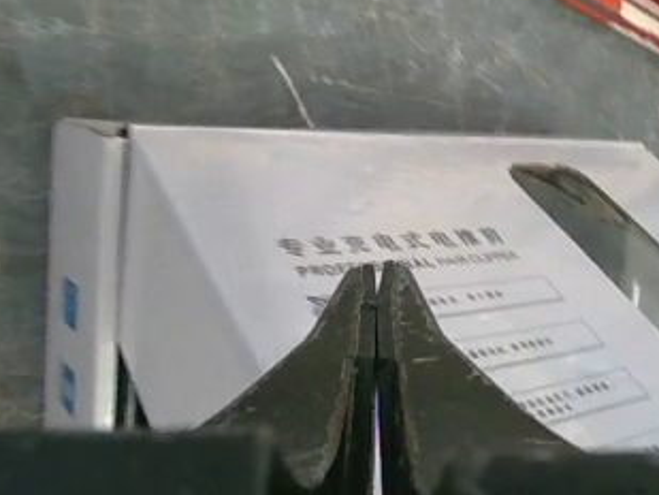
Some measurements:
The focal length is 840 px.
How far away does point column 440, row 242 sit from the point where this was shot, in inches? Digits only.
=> 10.4
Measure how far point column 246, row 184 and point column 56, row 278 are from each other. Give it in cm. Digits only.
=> 8.8
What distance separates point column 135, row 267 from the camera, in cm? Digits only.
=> 24.8
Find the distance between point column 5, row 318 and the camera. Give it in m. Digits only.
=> 0.303
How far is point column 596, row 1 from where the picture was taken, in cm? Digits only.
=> 42.4
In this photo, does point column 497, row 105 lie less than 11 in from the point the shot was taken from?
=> No.
